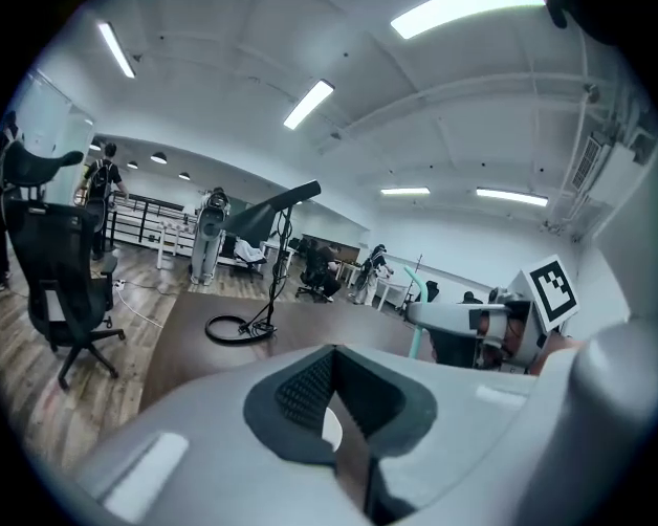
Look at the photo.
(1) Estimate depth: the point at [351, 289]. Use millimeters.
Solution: 4715 mm.
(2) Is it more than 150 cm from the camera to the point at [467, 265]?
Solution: Yes.
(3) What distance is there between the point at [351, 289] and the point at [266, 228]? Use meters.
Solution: 4.478 m.
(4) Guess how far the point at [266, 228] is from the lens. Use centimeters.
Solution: 41.3 cm.
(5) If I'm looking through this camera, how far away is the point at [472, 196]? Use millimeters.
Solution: 2709 mm.
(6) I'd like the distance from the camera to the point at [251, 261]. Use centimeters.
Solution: 277.0 cm.
